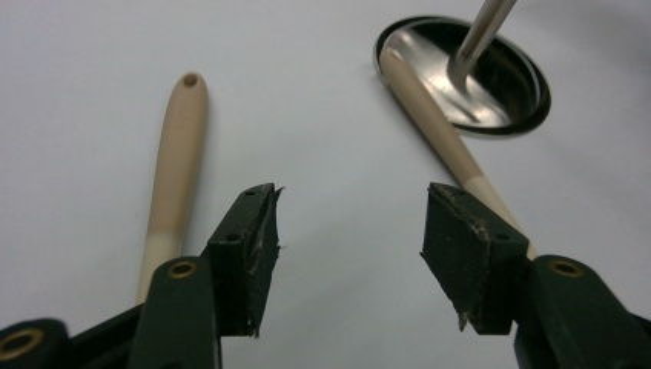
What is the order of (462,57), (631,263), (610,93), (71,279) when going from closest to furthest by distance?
(71,279) → (631,263) → (462,57) → (610,93)

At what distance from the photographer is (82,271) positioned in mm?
146

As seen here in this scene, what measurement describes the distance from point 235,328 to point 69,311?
10.9cm

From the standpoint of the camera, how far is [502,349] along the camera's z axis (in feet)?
0.500

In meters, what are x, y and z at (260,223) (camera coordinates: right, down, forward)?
(-0.016, 0.010, 0.086)

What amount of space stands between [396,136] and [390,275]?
9.4 centimetres

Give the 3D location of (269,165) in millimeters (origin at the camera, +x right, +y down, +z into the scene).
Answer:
(-31, -11, 190)

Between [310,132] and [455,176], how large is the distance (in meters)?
0.091

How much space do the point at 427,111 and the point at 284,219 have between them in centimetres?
11.2

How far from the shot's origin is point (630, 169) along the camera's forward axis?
233 mm

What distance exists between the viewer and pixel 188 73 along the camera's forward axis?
20.2 centimetres

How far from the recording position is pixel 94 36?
23.0 cm

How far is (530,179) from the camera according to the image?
0.213 meters

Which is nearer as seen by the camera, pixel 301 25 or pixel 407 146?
pixel 407 146

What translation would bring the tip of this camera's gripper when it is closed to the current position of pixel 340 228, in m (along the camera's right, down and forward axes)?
(-0.002, 0.017, 0.062)

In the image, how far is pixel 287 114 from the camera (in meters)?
0.214

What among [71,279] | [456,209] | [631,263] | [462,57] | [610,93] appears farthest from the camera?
[610,93]

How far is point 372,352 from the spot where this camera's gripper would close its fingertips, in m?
0.074

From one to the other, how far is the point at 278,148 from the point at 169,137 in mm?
59

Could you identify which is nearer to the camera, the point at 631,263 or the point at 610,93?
the point at 631,263

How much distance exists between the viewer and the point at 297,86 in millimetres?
230

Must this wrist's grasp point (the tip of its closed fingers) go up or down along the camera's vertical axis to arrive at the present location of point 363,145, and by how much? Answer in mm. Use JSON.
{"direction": "up", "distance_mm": 31}

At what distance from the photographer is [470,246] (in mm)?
76

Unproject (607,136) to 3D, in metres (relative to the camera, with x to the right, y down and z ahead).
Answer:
(0.214, -0.036, 0.249)

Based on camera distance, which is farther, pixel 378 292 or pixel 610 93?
pixel 610 93

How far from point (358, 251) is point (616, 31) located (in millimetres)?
383

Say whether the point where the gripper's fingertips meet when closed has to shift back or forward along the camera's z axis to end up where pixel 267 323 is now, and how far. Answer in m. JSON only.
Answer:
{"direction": "forward", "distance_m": 0.032}
